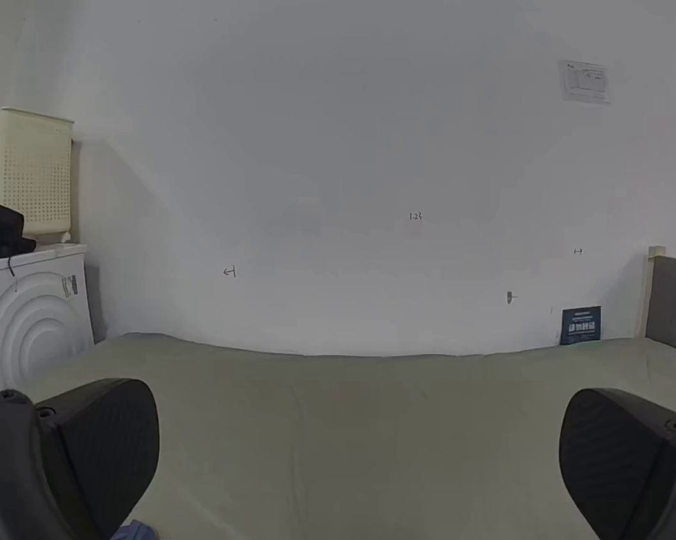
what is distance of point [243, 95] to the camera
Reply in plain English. The depth is 113.6 centimeters.
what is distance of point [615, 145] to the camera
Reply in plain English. The depth is 102.0 centimeters.
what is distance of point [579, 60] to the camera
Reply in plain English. The depth is 98.0 centimeters.
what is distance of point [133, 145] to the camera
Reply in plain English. The depth is 121.0 centimeters.
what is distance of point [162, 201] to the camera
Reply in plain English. The depth is 123.0 centimeters.
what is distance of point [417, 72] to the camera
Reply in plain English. The depth is 106.3 centimeters.
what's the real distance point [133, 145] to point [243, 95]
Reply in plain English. Looks like 49.1 centimeters.
